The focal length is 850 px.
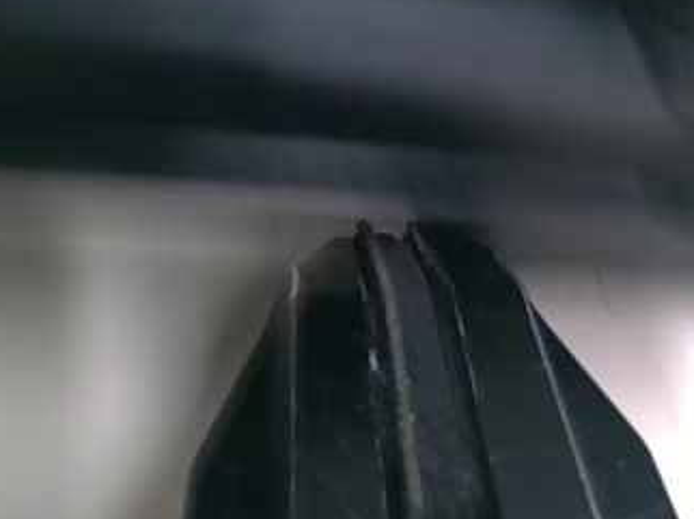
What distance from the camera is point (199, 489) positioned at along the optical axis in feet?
0.204

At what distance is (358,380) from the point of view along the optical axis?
67 mm

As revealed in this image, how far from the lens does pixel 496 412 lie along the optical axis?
6.5cm

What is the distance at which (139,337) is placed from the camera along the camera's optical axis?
8.8cm

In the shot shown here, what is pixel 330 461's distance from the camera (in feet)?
0.202

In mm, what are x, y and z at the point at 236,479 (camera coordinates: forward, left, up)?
(63, 8, -16)

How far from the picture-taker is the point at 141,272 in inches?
3.46

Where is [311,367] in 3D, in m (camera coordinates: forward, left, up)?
(0.067, 0.003, -0.008)

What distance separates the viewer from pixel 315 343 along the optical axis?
0.069 metres

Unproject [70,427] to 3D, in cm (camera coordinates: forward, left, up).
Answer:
(8.4, 2.7, -1.6)

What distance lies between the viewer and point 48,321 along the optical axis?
3.37 inches

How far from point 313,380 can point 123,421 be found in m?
0.029

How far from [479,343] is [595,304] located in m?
0.038

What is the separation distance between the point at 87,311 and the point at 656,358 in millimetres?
68

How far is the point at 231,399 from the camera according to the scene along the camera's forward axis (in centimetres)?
6.9
